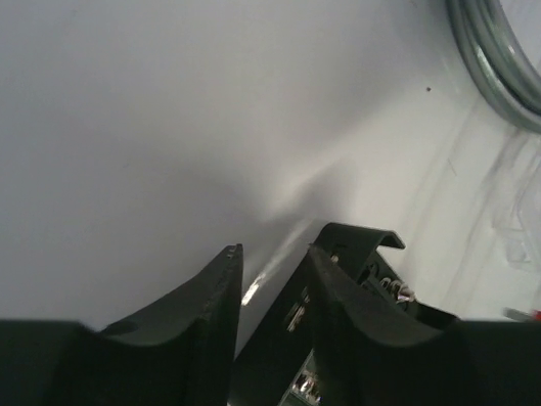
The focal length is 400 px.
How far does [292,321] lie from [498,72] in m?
0.185

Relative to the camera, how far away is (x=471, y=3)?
197 mm

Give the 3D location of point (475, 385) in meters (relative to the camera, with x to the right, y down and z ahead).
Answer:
(0.016, 0.014, 0.031)

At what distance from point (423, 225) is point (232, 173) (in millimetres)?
124

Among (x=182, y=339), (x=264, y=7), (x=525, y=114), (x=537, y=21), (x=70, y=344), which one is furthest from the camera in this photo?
(x=537, y=21)

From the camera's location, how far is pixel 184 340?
0.232 ft

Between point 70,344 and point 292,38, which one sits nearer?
point 70,344

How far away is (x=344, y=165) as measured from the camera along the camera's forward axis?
18.1cm

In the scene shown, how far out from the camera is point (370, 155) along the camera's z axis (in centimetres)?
19.1

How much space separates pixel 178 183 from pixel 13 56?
59mm

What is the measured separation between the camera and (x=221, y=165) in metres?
0.146

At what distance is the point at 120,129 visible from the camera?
0.125 m

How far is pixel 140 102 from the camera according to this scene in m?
0.128

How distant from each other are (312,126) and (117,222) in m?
0.087

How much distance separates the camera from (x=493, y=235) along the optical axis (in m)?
0.263

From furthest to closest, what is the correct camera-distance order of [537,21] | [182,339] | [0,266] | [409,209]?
[537,21] → [409,209] → [0,266] → [182,339]

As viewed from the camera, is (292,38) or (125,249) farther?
(292,38)

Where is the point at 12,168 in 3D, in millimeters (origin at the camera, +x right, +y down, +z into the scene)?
(-71, -10, 110)

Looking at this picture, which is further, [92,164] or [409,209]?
[409,209]

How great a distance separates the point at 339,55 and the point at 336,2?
0.022 metres

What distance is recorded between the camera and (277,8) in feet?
0.505

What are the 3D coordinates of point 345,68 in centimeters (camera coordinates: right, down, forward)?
(3.3, -6.0, 17.7)

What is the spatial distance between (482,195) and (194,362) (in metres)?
0.232
